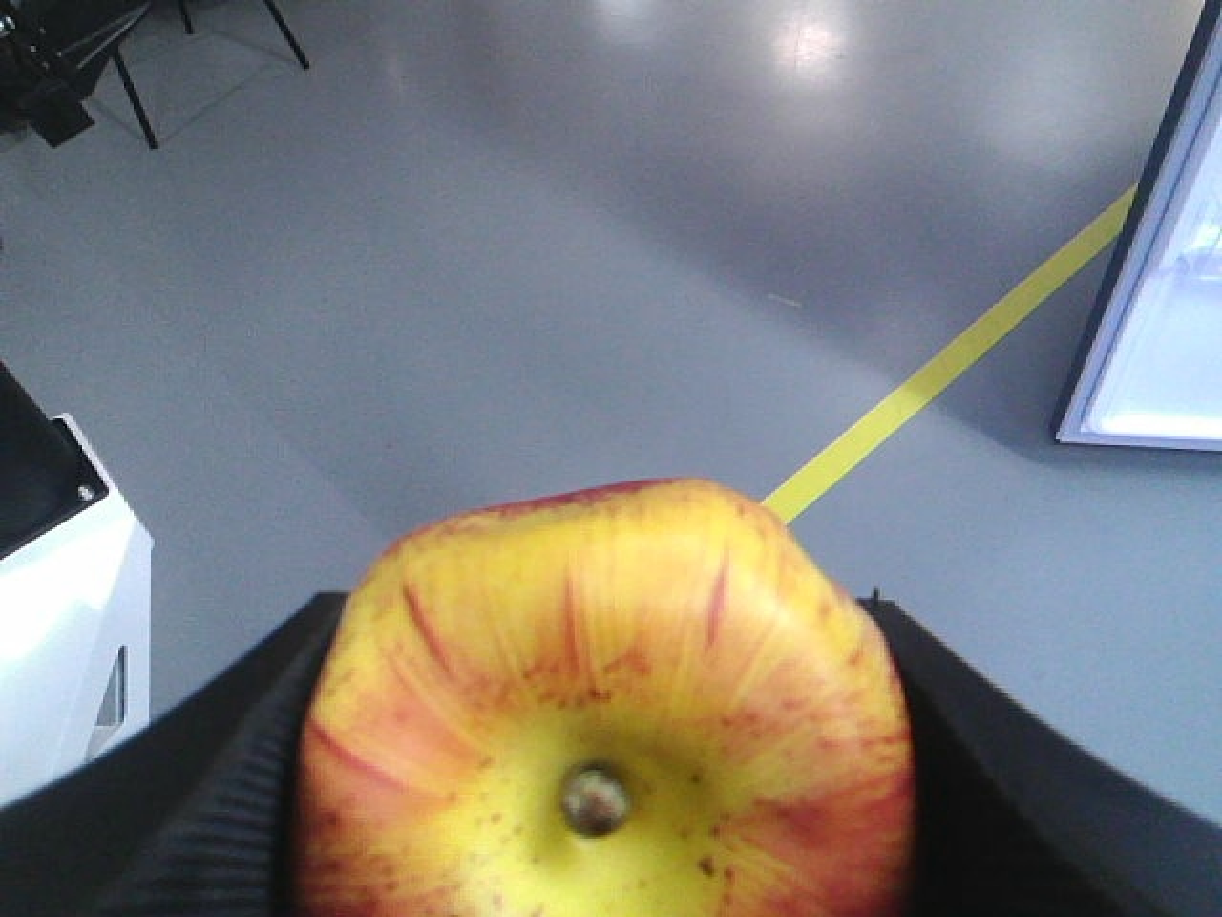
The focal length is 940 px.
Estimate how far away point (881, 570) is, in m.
1.321
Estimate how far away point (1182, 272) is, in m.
1.126
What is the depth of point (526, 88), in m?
2.383
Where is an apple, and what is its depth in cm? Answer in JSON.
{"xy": [600, 702], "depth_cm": 9.1}
